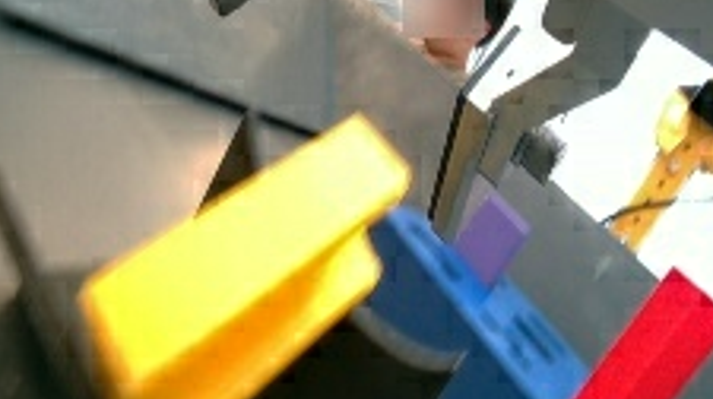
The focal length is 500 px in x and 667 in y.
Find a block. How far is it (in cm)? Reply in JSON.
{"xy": [185, 327], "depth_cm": 12.4}
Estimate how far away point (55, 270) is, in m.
0.185
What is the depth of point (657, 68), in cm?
222.3
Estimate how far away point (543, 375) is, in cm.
35.6
